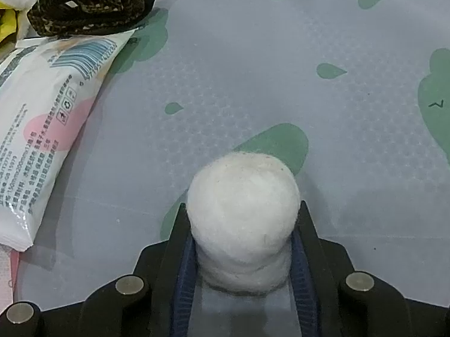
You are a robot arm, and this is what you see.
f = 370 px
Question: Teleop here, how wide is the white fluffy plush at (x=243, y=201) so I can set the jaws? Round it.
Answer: 3 cm.

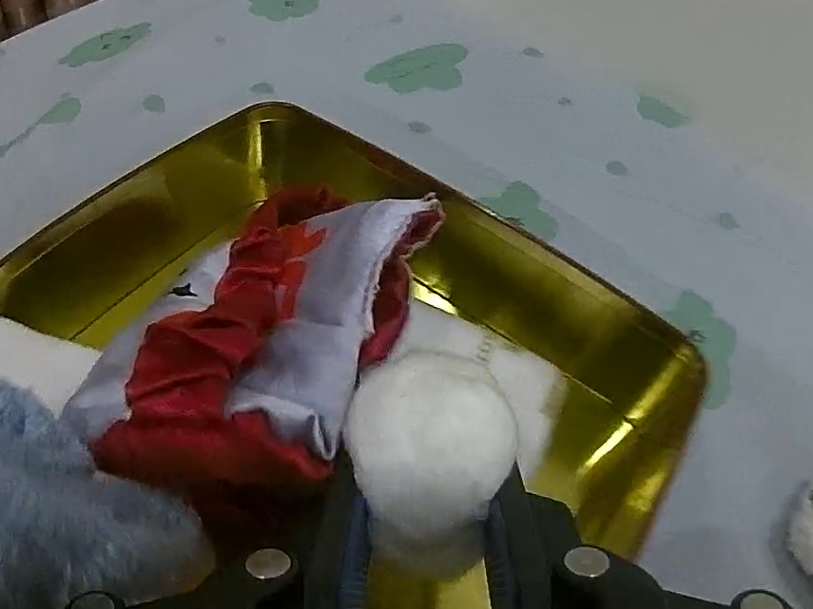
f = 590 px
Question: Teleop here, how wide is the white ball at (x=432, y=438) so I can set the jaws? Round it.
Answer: 3 cm.

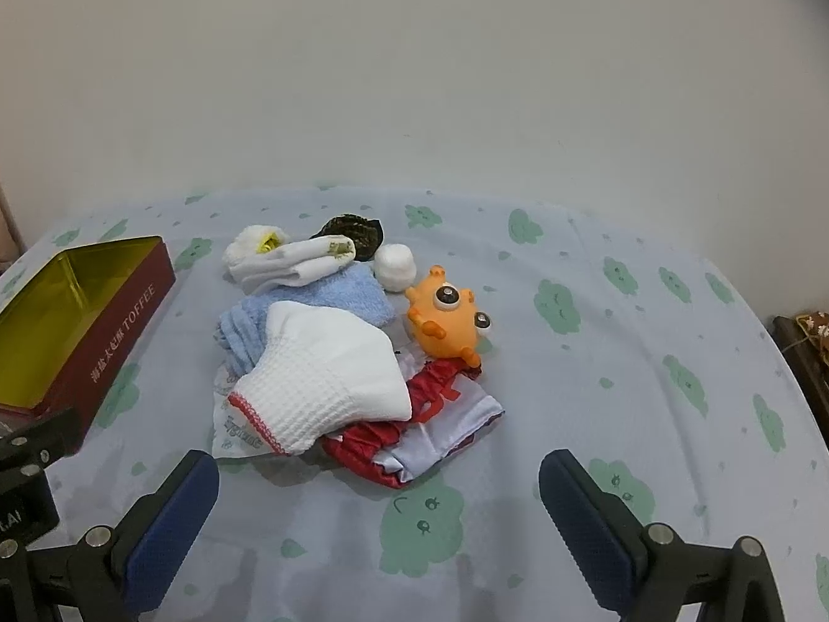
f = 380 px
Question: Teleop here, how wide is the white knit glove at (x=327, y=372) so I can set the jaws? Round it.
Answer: 9 cm.

